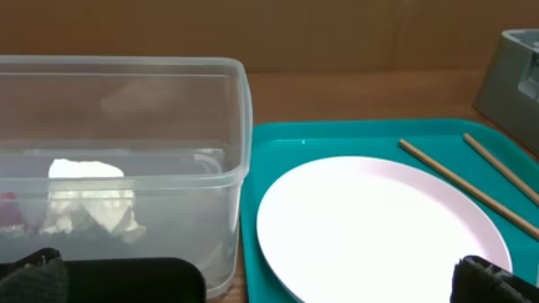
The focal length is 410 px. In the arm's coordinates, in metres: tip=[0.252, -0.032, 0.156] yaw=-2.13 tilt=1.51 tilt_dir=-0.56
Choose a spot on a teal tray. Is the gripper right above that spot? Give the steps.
Teal tray: pixel (291, 144)
Where the gripper would land: below the image
Gap right in the image ≈ 0.042 m
Gap up in the image ≈ 0.310 m
Image right, in the arm's axes = (cos(yaw), sin(yaw)) = (cos(-2.13), sin(-2.13)) = (-0.531, -0.848)
Image up, in the arm's axes = (-sin(yaw), cos(yaw)) = (0.848, -0.531)
Move = gap right × image right + gap up × image up = 0.042 × (-0.531, -0.848) + 0.310 × (0.848, -0.531) = (0.241, -0.200) m
Target = tip + move = (0.252, -0.032) + (0.241, -0.200) = (0.493, -0.232) m
Distance to move = √(0.241² + (-0.200)²) = 0.313 m
Lined up (within 0.02 m)? 0.313 ≥ 0.02, so no
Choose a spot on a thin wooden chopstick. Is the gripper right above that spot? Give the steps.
Thin wooden chopstick: pixel (499, 208)
Where the gripper would land: below the image
Gap right in the image ≈ 0.219 m
Gap up in the image ≈ 0.207 m
Image right, in the arm's axes = (cos(yaw), sin(yaw)) = (cos(-2.13), sin(-2.13)) = (-0.531, -0.848)
Image up, in the arm's axes = (-sin(yaw), cos(yaw)) = (0.848, -0.531)
Move = gap right × image right + gap up × image up = 0.219 × (-0.531, -0.848) + 0.207 × (0.848, -0.531) = (0.059, -0.296) m
Target = tip + move = (0.252, -0.032) + (0.059, -0.296) = (0.311, -0.328) m
Distance to move = √(0.059² + (-0.296)²) = 0.302 m
Lined up (within 0.02 m)? 0.302 ≥ 0.02, so no
